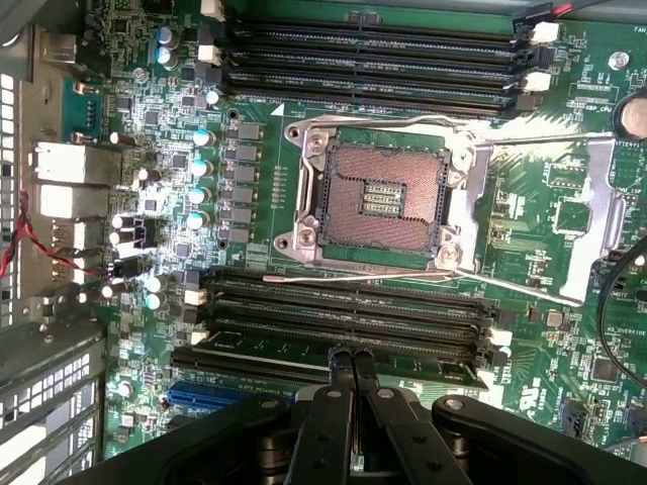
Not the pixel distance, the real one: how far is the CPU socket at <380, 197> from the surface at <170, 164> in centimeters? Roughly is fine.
11cm
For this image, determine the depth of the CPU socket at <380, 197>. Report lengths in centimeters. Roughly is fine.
20cm
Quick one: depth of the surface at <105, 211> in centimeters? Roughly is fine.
21cm
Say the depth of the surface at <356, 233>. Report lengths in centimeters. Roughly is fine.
20cm
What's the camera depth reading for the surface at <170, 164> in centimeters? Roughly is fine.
21cm
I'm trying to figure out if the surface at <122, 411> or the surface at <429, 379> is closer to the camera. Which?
the surface at <429, 379>
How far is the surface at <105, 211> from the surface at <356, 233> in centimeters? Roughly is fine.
13cm
